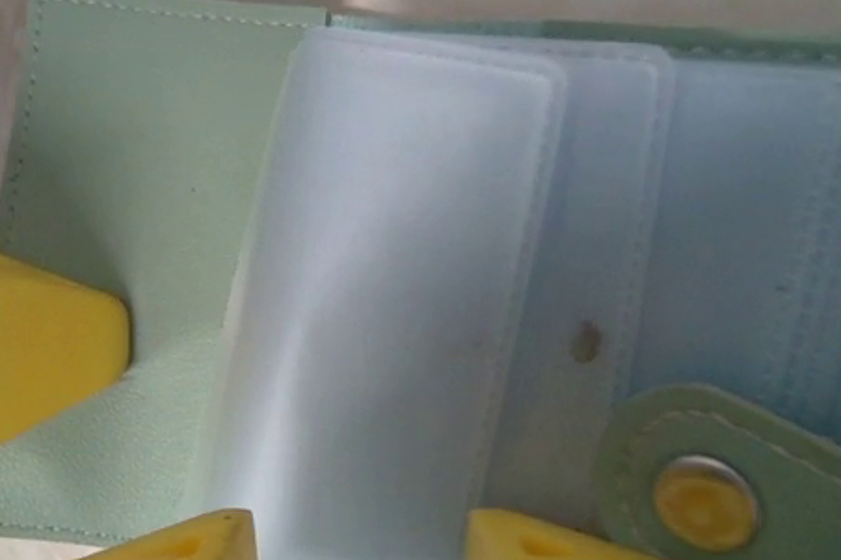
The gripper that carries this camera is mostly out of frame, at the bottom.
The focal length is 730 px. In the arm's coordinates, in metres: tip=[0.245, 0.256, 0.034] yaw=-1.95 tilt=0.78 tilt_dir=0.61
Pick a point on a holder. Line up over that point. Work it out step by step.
Holder: at (136, 170)
Where the gripper would land: (375, 538)
Gap right in the image: about -0.058 m
Gap up in the image: about 0.051 m
Image right, in the arm's axes = (cos(yaw), sin(yaw)) = (cos(-1.95), sin(-1.95)) = (-0.370, -0.929)
Image up, in the arm's axes = (-sin(yaw), cos(yaw)) = (0.929, -0.370)
Move = gap right * image right + gap up * image up = -0.058 * (-0.370, -0.929) + 0.051 * (0.929, -0.370) = (0.069, 0.035) m
New position = tip + move = (0.245, 0.256) + (0.069, 0.035) = (0.314, 0.291) m
Length of the move = sqrt(0.069^2 + 0.035^2) = 0.077 m
Lined up already (within 0.02 m)? 0.077 >= 0.02, so no
